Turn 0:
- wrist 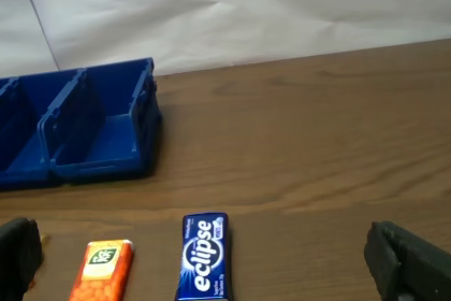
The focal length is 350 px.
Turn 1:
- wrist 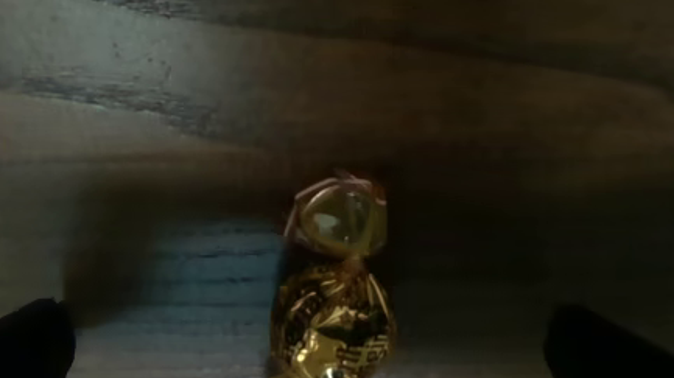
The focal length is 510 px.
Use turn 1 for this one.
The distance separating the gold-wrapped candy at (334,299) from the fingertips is 1.3 centimeters.
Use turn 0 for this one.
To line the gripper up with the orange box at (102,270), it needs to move 8.2 centimeters left.
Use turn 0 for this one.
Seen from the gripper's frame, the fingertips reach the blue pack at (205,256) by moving 0.3 centimeters left, 13.9 centimeters down and 10.3 centimeters forward.
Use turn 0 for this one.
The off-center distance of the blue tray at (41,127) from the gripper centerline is 17.4 centimeters left.
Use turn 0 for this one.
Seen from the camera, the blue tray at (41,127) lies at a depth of 36.0 centimeters.
